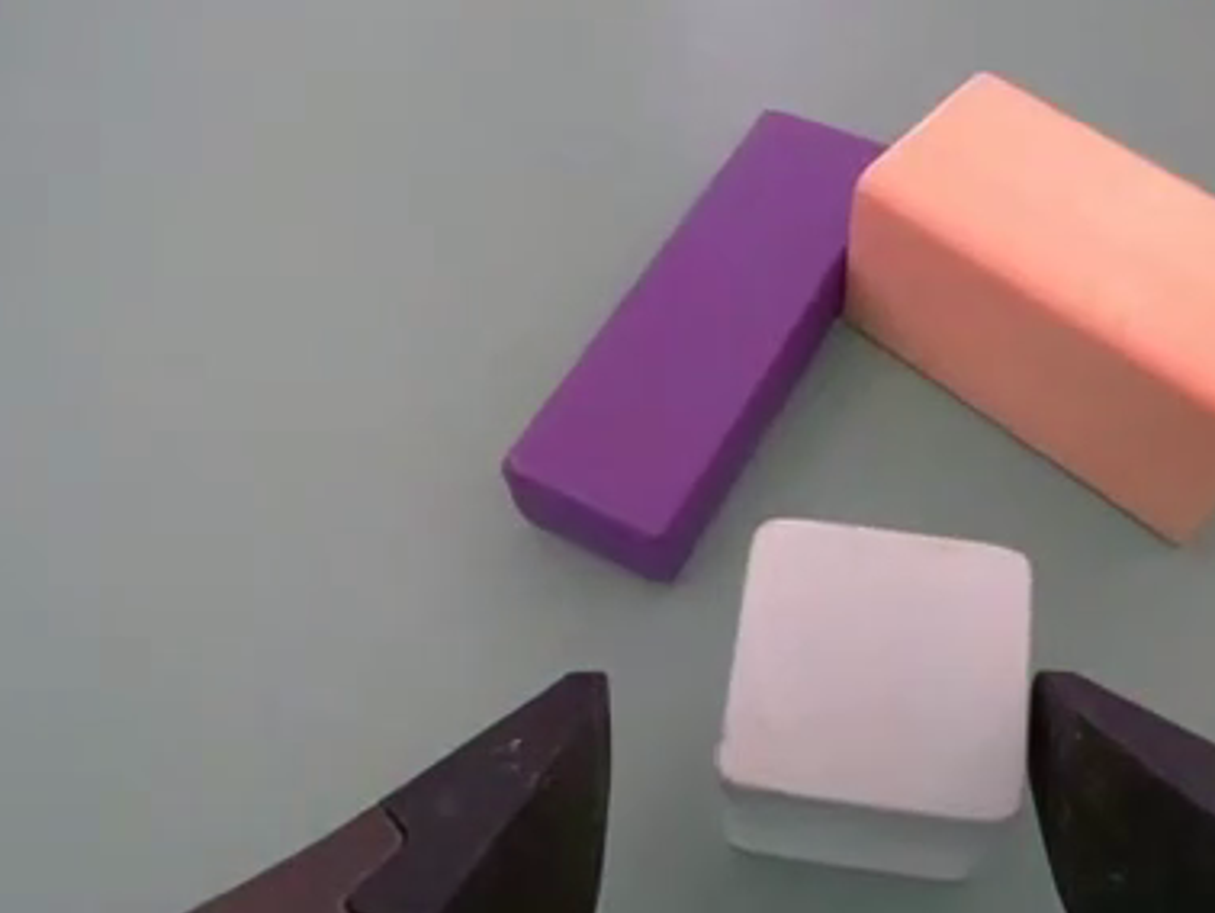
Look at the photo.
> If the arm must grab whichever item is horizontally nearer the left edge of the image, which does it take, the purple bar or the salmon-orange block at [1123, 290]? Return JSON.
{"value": "the purple bar"}
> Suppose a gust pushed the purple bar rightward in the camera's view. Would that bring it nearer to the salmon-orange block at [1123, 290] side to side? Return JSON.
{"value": "yes"}
